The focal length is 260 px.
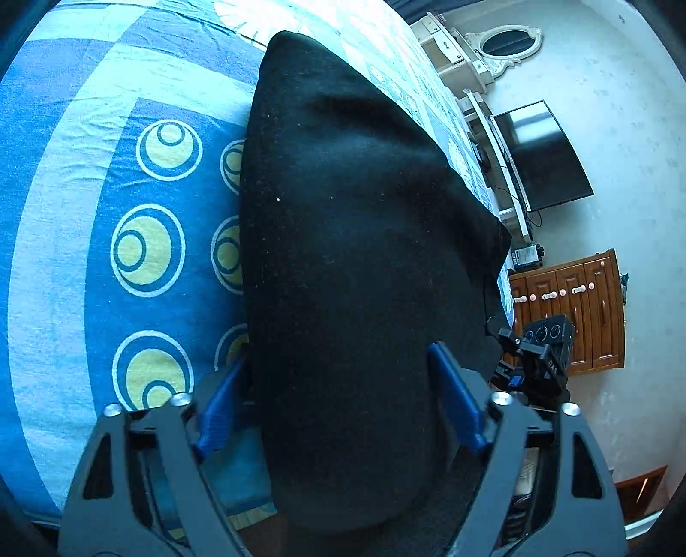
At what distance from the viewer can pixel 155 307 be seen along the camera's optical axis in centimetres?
7.9

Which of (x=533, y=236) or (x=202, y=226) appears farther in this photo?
(x=533, y=236)

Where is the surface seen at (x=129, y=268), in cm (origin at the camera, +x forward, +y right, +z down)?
(7.4, -7.8, -0.3)

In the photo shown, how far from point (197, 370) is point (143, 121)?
0.115 metres

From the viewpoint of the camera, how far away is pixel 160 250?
85 millimetres

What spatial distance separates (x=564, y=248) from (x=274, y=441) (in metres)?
1.975

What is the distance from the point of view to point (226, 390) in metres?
0.075

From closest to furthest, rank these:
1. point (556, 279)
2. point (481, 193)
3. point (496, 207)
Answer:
point (481, 193)
point (556, 279)
point (496, 207)

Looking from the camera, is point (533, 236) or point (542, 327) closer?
point (542, 327)

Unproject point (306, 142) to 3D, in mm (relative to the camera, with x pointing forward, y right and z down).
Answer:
(115, -18, -65)

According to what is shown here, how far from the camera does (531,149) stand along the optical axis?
1329 mm

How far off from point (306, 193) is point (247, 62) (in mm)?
128

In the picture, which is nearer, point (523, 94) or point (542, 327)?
point (542, 327)

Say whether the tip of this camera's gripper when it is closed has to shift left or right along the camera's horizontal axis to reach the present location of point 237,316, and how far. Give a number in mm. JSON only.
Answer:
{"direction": "left", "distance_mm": 44}

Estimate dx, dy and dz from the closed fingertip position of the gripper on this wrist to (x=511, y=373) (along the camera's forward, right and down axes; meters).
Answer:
(0.133, 0.210, 0.087)

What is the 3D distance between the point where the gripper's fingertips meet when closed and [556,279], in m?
1.504

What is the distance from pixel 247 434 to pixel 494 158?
207.5 cm

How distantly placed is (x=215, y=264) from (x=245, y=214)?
0.99 inches

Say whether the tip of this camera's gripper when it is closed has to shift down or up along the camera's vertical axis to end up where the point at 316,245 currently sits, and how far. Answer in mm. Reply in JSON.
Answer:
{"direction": "up", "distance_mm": 47}

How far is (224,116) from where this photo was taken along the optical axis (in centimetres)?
11.4

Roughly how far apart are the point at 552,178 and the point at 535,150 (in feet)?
0.827

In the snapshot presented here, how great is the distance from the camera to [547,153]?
4.076 feet

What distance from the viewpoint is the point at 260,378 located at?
0.087m

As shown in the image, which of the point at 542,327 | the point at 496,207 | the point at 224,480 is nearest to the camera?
the point at 224,480

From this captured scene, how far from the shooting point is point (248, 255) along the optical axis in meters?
0.094

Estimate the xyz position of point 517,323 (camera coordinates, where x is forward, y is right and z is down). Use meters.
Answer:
(1.230, 0.977, 0.263)

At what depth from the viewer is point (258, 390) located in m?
0.087
